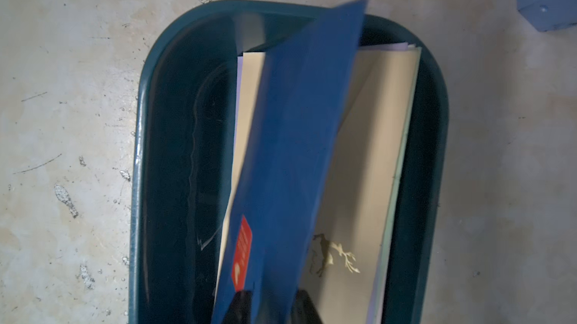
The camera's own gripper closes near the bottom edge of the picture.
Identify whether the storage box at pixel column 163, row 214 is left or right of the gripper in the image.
In the photo, the storage box at pixel column 163, row 214 is found to the left of the gripper.

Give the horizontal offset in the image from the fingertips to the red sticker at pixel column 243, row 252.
The TCP must translate sideways to align with the red sticker at pixel column 243, row 252, by 1.0 centimeters to the left.

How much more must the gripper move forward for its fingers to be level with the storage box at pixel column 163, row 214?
Moving straight along its axis, the tool tip reaches the level of the storage box at pixel column 163, row 214 after 6.8 centimeters.

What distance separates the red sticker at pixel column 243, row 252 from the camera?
The distance from the camera to the red sticker at pixel column 243, row 252 is 12.5 centimeters.

